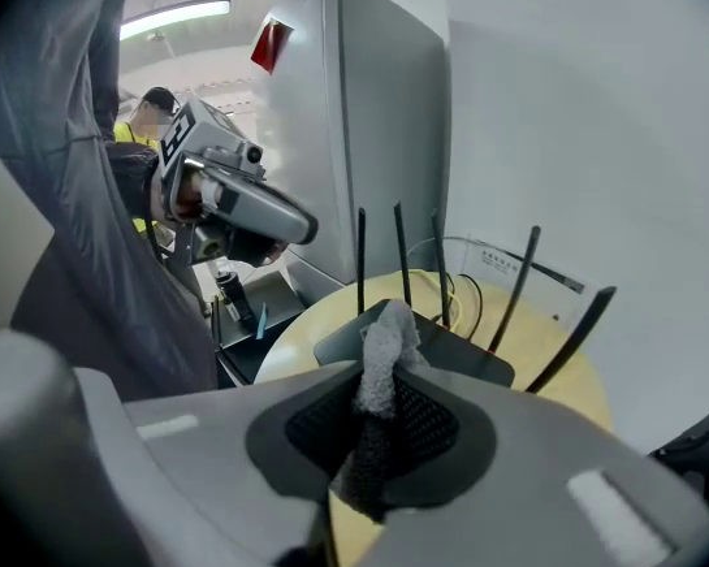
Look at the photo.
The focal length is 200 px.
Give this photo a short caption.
Gripper holding a cloth near a router
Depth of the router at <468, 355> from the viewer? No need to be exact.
roughly 24 centimeters
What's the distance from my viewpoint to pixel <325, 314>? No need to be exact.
roughly 42 centimeters
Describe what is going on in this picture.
A gripper holds a fuzzy grey cloth in front of a dark router with several antennas on a round table. To the left, someone in dark clothing holds another grey device, and a person in a cap and a yellow vest is in the background. A tall grey cabinet and a plain pale wall stand behind the table.
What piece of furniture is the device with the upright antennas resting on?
It is resting on a round, pale yellow table.
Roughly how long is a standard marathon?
About 42 kilometres, or 26 miles
